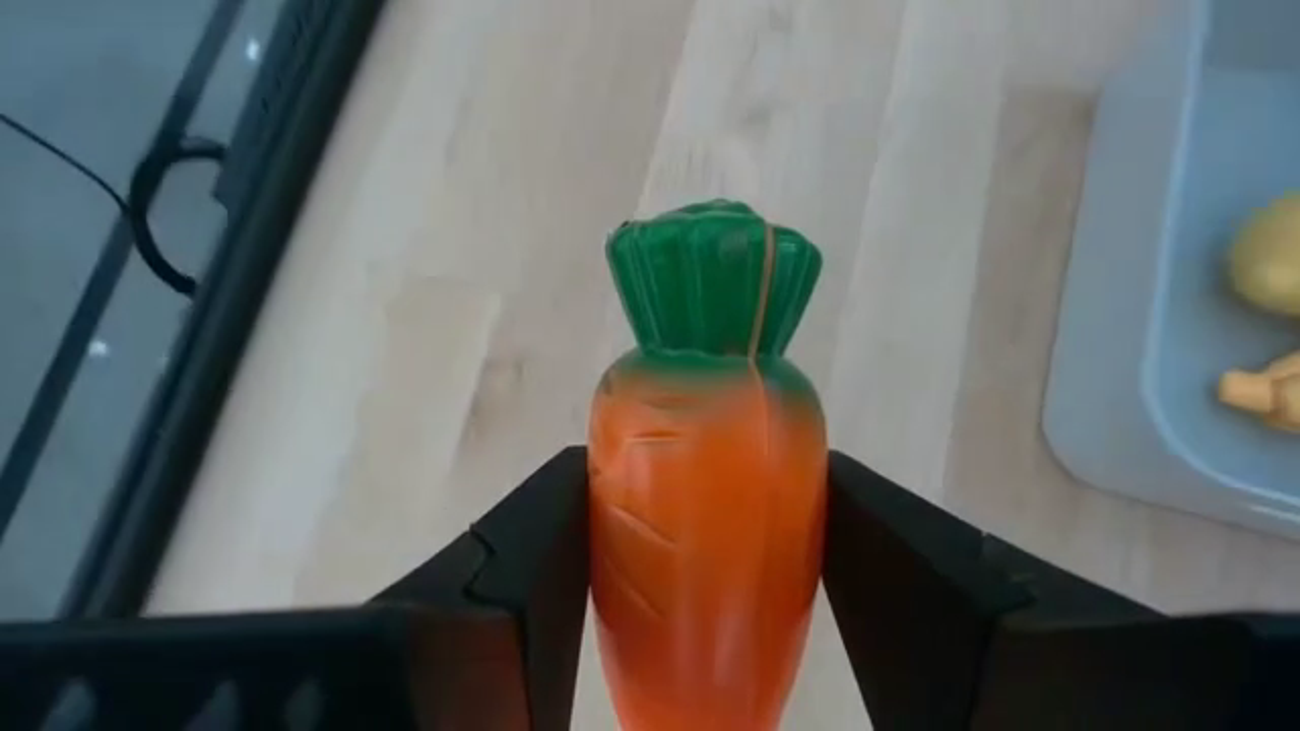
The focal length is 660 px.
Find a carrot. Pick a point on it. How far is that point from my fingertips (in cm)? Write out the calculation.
Where the fingertips would meet: pixel (717, 486), depth ≈ 11.0 cm
Carrot: pixel (709, 488), depth ≈ 8.4 cm
Forward = object depth - fingertip depth = 8.4 - 11.0 = -2.6 cm
Right of the fingertips ≈ -0.3 cm
Down from the fingertips ≈ -0.4 cm
Straight-line distance = √(forward² + right² + down²) = √((-2.6)² + (-0.3)² + (-0.4)²) = 2.6 cm
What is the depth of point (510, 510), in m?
0.08
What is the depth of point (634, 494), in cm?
8.6
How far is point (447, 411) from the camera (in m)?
0.28
